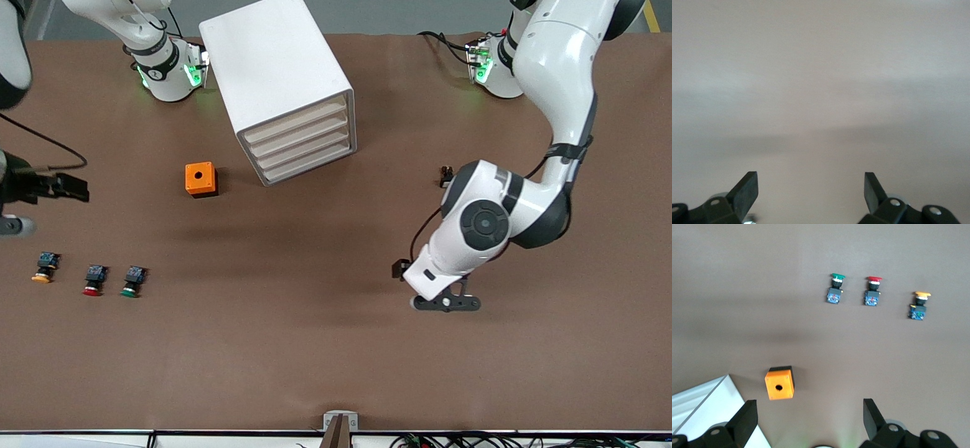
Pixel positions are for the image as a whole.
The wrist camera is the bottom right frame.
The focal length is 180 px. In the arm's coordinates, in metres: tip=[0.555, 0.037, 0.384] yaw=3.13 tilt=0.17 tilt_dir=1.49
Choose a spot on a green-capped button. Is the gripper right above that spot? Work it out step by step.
Green-capped button: pixel (835, 289)
Going straight down, the gripper lands at: (818, 319)
Offset right in the image ≈ 0.050 m
Offset up in the image ≈ 0.088 m
Image right, in the arm's axes = (cos(yaw), sin(yaw)) = (cos(3.13), sin(3.13)) = (-1.000, 0.012)
Image up, in the arm's axes = (-sin(yaw), cos(yaw)) = (-0.012, -1.000)
Move = offset right · image right + offset up · image up = 0.050 · (-1.000, 0.012) + 0.088 · (-0.012, -1.000) = (-0.051, -0.087) m
Target = tip + move = (0.555, 0.037) + (-0.051, -0.087) = (0.504, -0.050) m
Distance to move = √((-0.051)² + (-0.087)²) = 0.101 m
Lined up (within 0.02 m)? 0.101 ≥ 0.02, so no
